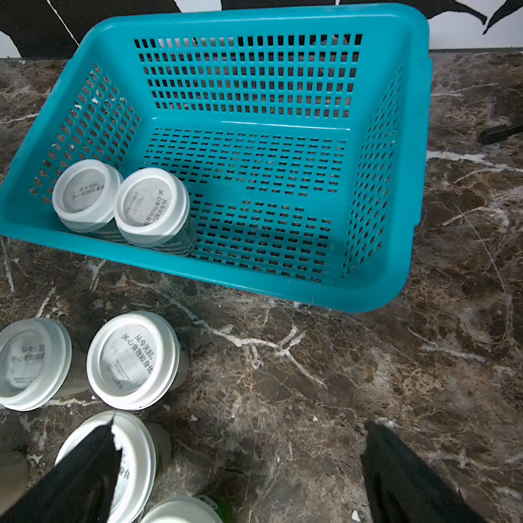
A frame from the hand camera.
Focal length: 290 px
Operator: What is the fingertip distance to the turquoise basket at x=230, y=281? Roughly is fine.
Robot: 4 inches
